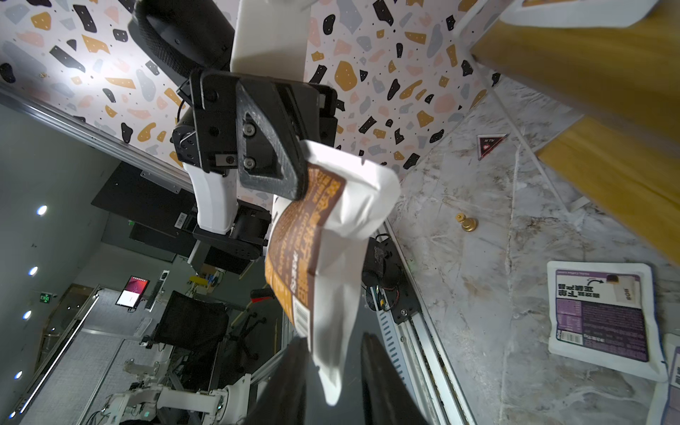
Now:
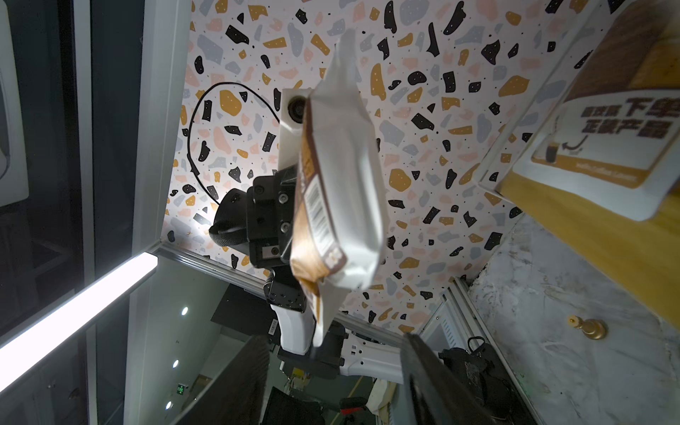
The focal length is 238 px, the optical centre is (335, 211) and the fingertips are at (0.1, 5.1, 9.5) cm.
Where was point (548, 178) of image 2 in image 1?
[534, 21]
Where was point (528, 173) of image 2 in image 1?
[513, 22]
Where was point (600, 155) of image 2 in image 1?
out of view
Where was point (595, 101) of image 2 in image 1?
out of view
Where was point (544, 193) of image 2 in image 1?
[521, 44]
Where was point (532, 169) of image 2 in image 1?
[520, 14]
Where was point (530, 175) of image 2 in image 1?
[514, 24]
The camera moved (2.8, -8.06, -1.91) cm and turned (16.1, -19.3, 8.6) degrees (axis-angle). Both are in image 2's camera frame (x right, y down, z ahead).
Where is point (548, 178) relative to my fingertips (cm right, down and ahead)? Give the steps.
Match in image 1: (534, 21)
Lens distortion: small
Without the rotation = (534, 21) rotated by (-16.1, 19.3, -8.6) degrees = (616, 31)
Shift in y = 31 - 178 = -147 px
Pixels from centre = 31 - 211 = -180 px
Depth = (focal length * move down - pixels from centre * move ahead) / shift = (238 * (-8.06) - (-180) * (-1.91)) / (-147) = (-1918.28 - 343.8) / (-147) = -2262.08 / (-147) = 15.4 cm
Right of the camera = (x - centre x) * depth / focal length = (548 - 335) * 15.4 / 238 = 13.8 cm
Down from the camera = (y - centre y) * depth / focal length = (178 - 211) * 15.4 / 238 = -2.1 cm
Offset = (right, down, depth) - fingertips = (13.8, -2.1, 15.4) - (0.1, 5.1, 9.5) = (13.7, -7.2, 5.9) cm
Between the fingers? no
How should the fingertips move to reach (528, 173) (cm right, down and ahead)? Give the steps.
Match in image 1: (513, 22)
Lens distortion: small
Without the rotation = (513, 22) rotated by (-16.1, 19.3, -8.6) degrees = (587, 41)
Shift in y = 41 - 173 = -132 px
Pixels from centre = 41 - 211 = -170 px
Depth = (focal length * move down - pixels from centre * move ahead) / shift = (238 * (-8.06) - (-170) * (-1.91)) / (-132) = (-1918.28 - 324.7) / (-132) = -2242.98 / (-132) = 17.0 cm
Right of the camera ≈ 13.8 cm
Down from the camera ≈ -2.5 cm
Offset = (right, down, depth) - fingertips = (13.8, -2.5, 17.0) - (0.1, 5.1, 9.5) = (13.7, -7.6, 7.5) cm
Between the fingers? no
